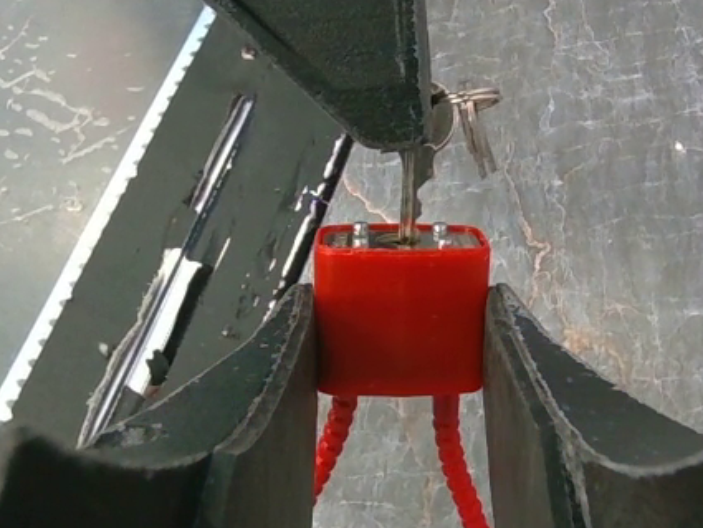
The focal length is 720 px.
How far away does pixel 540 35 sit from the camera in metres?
0.366

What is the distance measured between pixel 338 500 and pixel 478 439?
65mm

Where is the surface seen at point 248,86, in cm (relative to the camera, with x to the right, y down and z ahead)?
(-5.8, -10.1, 40.9)

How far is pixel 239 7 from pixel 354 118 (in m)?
0.027

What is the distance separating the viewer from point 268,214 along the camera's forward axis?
0.376 metres

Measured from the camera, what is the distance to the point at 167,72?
1.426ft

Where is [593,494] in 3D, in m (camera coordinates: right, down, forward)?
(0.019, 0.018, 0.056)

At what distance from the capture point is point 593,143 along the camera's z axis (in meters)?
0.334

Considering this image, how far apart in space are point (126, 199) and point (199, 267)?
6.7 cm

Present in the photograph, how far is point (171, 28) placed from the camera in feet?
1.471

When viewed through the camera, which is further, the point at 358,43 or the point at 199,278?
the point at 199,278

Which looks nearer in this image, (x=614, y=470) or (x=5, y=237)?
(x=614, y=470)

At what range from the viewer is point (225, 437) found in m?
0.076

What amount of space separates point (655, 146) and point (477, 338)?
23.4cm

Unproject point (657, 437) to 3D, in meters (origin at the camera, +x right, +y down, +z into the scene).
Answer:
(0.031, 0.018, 0.071)

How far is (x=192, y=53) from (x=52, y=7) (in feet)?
0.427

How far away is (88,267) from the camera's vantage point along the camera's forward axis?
0.394 metres

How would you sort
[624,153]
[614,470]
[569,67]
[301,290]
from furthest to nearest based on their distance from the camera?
[569,67] > [624,153] > [301,290] > [614,470]

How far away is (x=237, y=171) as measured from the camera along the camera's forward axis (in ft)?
1.283

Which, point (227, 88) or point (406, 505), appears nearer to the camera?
point (406, 505)

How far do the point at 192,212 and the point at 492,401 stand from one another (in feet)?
0.954

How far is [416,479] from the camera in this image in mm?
302

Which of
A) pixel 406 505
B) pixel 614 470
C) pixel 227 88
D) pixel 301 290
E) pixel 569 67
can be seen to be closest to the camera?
pixel 614 470
